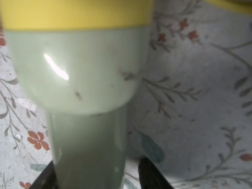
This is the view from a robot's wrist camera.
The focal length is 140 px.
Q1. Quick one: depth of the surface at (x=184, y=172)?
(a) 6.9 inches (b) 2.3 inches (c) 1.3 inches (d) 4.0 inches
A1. (d) 4.0 inches

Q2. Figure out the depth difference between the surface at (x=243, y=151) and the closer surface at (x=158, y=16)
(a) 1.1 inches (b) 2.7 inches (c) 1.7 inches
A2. (a) 1.1 inches

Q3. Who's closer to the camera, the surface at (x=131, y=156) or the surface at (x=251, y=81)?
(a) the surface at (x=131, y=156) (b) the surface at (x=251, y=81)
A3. (b) the surface at (x=251, y=81)

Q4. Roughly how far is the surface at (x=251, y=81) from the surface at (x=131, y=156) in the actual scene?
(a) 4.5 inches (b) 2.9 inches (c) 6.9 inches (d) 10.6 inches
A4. (b) 2.9 inches

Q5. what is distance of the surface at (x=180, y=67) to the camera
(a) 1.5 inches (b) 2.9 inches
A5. (b) 2.9 inches

